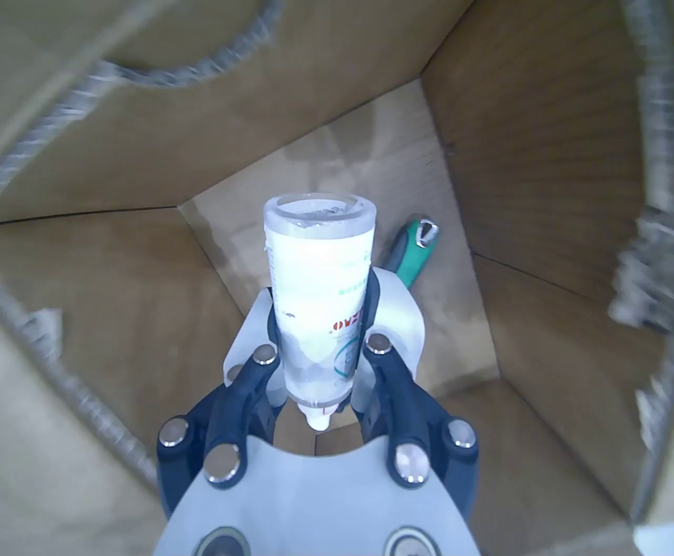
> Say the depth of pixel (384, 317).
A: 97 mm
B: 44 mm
A
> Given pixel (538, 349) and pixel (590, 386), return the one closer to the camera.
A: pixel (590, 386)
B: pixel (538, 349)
A
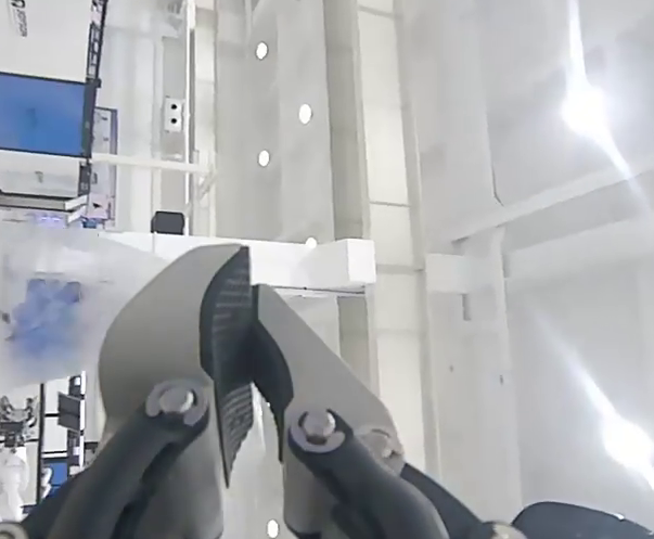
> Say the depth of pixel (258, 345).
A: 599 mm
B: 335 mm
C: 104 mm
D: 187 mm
C
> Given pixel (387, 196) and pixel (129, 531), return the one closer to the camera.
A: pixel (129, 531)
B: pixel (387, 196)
A
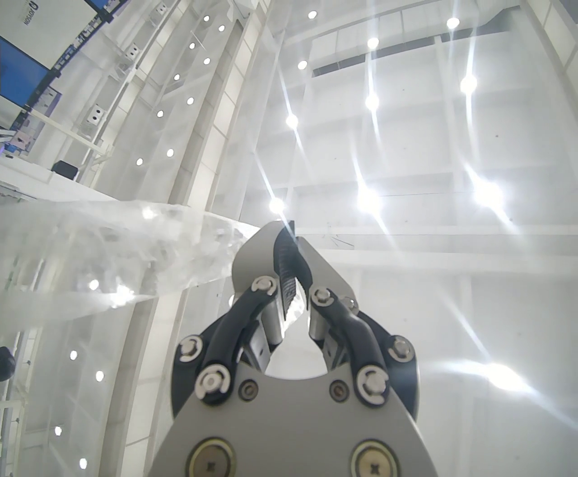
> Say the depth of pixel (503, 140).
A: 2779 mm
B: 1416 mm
A
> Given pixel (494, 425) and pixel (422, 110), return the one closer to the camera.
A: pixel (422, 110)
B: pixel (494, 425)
B
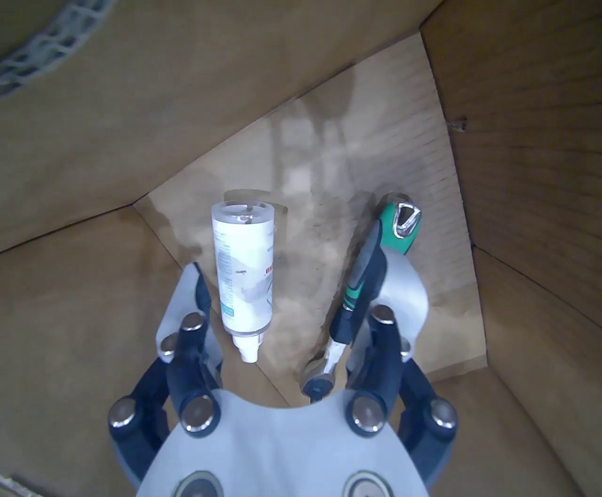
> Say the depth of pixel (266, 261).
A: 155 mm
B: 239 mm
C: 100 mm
A
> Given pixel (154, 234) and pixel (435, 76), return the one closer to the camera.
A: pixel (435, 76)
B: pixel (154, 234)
A
